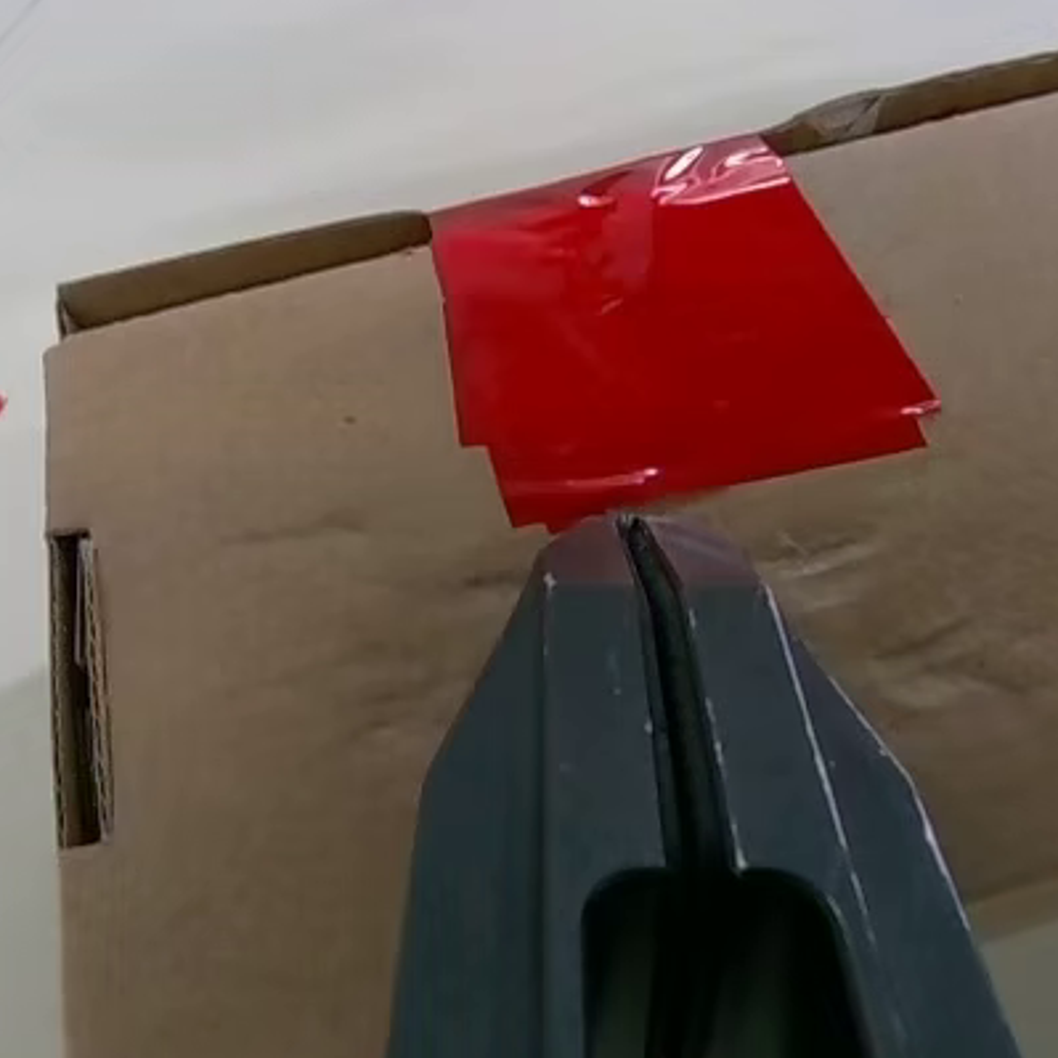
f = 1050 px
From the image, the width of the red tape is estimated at 4.9 centimeters.
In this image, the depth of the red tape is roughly 12.3 centimeters.
